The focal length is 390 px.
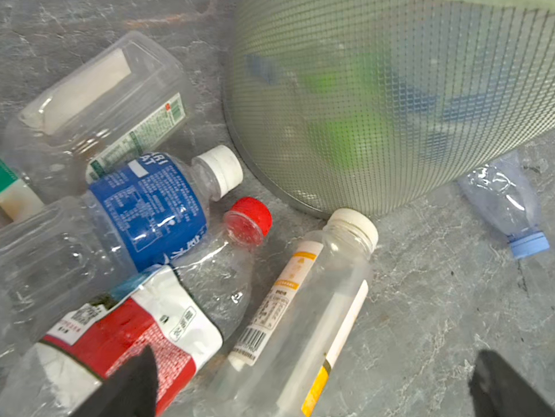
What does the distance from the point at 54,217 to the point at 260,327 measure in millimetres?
129

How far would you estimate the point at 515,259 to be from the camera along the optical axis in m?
0.385

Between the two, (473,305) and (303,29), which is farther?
(473,305)

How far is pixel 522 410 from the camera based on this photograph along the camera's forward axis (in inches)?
2.95

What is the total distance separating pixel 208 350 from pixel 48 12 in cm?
28.0

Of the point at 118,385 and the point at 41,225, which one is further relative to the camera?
the point at 41,225

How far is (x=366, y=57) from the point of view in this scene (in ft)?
0.579

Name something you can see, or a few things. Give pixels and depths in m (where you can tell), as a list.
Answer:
- orange-label bottle (301, 314): 0.249 m
- blue-label bottle (144, 212): 0.228 m
- red-label bottle (129, 337): 0.205 m
- square clear bottle (105, 99)

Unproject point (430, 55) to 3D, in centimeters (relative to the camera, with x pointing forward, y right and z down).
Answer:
(15.6, 6.6, -6.2)

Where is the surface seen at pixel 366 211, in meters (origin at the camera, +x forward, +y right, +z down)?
(0.308, 0.073, 0.001)

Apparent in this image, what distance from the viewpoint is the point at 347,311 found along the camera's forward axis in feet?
0.848

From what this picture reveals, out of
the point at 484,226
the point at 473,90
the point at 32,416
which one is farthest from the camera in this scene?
the point at 484,226

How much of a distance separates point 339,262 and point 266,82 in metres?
0.122

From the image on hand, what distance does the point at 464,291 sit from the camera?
0.354 metres

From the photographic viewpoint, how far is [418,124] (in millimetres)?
201

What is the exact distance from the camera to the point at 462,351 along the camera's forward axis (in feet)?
1.098

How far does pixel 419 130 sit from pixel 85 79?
21.1 cm

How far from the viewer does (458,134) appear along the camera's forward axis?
197 millimetres
